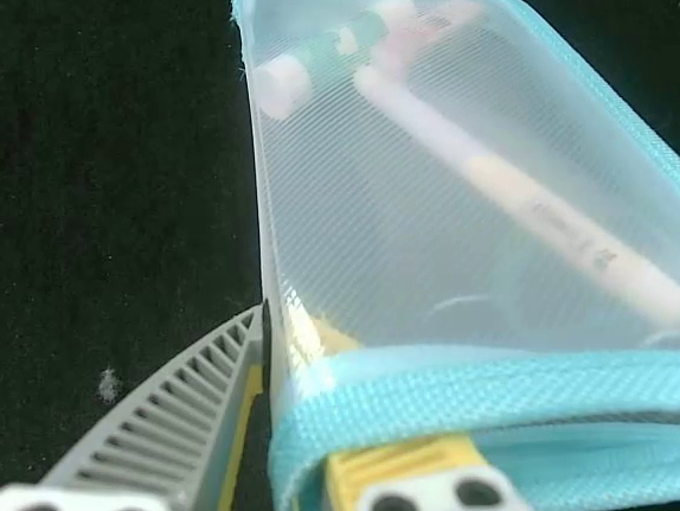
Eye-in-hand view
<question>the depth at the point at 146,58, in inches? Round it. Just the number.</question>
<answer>9</answer>
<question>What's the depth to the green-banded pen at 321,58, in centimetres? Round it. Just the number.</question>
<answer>23</answer>
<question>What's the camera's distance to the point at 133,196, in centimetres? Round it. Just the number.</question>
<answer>23</answer>
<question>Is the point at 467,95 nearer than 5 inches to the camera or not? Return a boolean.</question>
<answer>False</answer>
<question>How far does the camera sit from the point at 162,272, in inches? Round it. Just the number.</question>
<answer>9</answer>
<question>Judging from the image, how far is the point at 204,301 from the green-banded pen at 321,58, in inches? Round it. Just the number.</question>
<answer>4</answer>
